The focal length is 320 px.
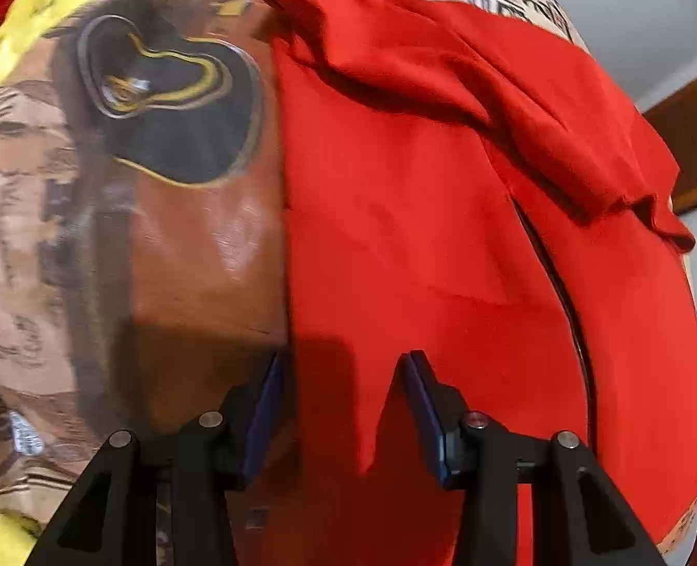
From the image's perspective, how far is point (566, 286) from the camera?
12.1 centimetres

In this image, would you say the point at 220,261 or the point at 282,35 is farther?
the point at 282,35

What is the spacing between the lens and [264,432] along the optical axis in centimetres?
7.7

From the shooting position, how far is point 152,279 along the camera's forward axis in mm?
94

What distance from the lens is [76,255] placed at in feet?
0.27

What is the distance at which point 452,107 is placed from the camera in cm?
15.3

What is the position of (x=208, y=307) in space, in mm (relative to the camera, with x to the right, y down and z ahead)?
(-48, 8, 101)

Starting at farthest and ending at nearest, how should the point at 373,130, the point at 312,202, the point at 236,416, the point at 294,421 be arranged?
the point at 373,130 → the point at 312,202 → the point at 294,421 → the point at 236,416

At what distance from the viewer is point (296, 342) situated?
10.5 centimetres

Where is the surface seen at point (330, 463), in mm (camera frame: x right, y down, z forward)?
(-6, 61, 95)

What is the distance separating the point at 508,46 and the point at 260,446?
0.985ft

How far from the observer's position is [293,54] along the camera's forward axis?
15.0 cm

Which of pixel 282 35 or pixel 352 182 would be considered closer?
pixel 352 182

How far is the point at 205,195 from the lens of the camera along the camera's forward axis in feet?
0.35

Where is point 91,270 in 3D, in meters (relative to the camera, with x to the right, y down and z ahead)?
(-0.089, -0.004, 0.083)

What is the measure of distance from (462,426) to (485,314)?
58mm

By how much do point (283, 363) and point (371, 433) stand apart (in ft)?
0.12

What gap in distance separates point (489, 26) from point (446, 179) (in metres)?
0.19

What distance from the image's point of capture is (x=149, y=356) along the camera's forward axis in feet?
0.29

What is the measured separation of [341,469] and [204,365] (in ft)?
0.19

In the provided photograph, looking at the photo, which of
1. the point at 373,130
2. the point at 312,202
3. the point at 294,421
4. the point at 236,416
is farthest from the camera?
the point at 373,130

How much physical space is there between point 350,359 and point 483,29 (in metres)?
0.27

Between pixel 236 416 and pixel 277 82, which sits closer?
pixel 236 416
